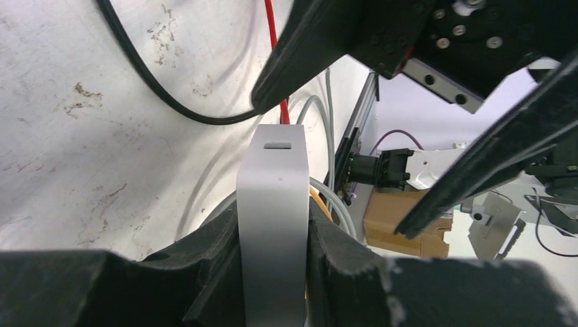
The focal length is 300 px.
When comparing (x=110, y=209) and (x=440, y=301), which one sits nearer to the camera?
(x=440, y=301)

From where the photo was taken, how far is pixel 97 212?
0.17 metres

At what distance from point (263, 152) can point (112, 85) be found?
12.3 centimetres

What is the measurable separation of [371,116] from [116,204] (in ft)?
2.42

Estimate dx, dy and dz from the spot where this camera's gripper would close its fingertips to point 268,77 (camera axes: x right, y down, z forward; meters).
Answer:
(-0.004, -0.060, -0.007)

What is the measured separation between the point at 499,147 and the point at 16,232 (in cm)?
21.1

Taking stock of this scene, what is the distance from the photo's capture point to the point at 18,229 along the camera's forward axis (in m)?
0.14

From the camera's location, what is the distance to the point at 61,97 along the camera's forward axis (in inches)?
5.80

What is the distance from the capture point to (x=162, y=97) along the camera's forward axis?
0.20 m

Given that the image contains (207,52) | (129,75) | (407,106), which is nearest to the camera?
(129,75)

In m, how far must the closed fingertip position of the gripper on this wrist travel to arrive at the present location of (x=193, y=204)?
0.12

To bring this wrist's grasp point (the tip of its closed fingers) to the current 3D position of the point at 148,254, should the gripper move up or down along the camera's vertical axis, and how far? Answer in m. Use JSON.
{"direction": "down", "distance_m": 0.045}

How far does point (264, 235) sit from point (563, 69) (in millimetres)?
113

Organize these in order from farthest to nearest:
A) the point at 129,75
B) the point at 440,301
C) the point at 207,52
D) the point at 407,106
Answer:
1. the point at 407,106
2. the point at 207,52
3. the point at 129,75
4. the point at 440,301

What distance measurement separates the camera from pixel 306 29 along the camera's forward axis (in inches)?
5.39

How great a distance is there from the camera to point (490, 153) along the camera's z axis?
105mm

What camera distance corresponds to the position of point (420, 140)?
0.89 meters

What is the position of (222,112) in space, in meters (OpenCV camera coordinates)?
(-0.057, -0.049, 0.260)

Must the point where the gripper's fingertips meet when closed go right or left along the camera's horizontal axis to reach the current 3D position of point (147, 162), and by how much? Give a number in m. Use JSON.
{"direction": "left", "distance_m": 0.089}

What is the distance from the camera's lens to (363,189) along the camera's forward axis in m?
0.80

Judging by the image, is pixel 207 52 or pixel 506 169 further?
pixel 207 52

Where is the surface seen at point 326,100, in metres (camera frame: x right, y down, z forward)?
(0.066, -0.111, 0.491)

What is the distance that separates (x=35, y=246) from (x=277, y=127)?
13.6 cm

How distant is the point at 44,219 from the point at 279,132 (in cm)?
12.9

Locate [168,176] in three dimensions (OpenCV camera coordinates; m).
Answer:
(-0.087, 0.007, 0.215)

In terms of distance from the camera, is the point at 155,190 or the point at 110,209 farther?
the point at 155,190

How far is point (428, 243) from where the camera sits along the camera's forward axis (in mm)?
799
